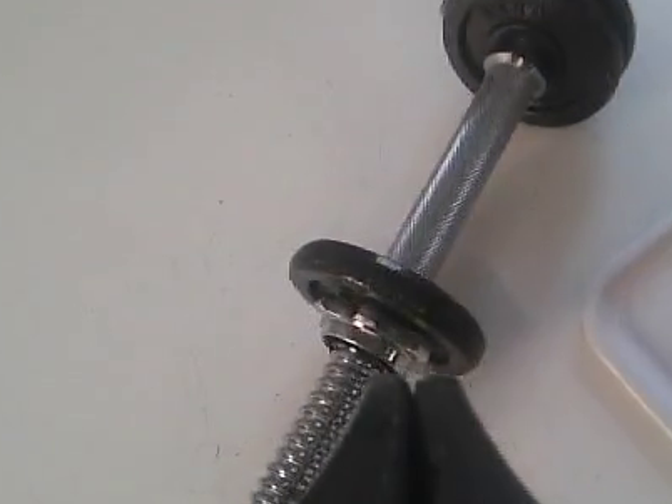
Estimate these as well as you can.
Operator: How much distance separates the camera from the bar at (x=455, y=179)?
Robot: Seen from the camera, the bar at (x=455, y=179) lies at a depth of 36.4 centimetres.
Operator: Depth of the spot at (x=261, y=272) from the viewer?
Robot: Judging by eye, the spot at (x=261, y=272) is 43.3 centimetres from the camera.
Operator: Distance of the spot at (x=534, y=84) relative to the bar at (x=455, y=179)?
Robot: Between the bar at (x=455, y=179) and the spot at (x=534, y=84), the distance is 7.0 centimetres.
